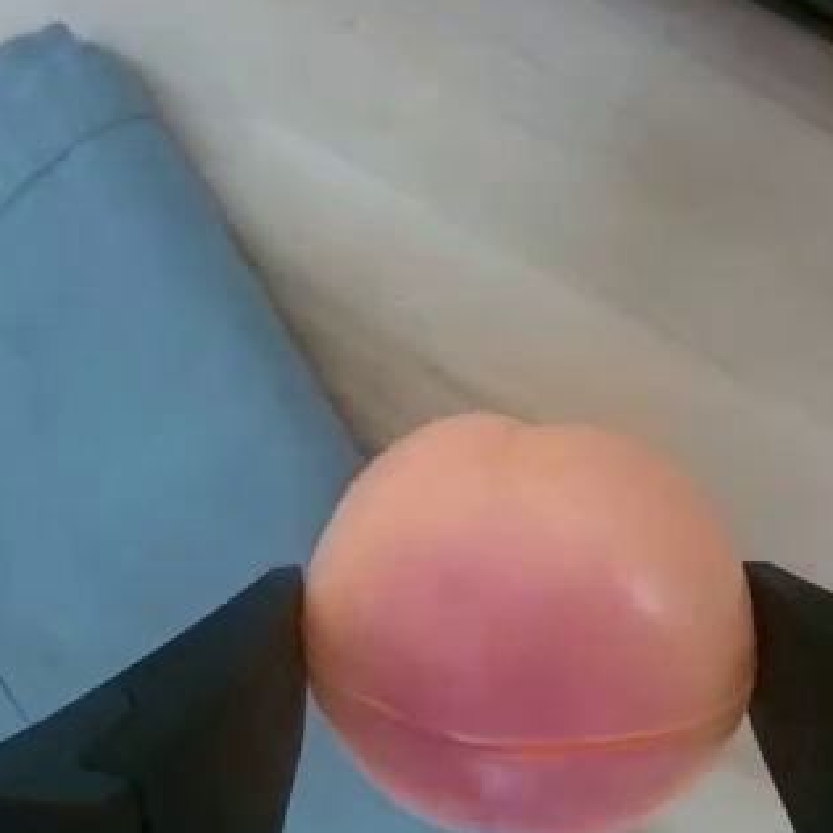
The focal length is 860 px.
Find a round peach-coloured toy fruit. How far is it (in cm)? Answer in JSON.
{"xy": [528, 626], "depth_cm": 8.3}
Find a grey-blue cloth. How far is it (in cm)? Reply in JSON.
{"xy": [1, 383], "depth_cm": 15.9}
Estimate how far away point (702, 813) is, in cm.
16.8
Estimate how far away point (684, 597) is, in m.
0.084
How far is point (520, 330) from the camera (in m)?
0.152
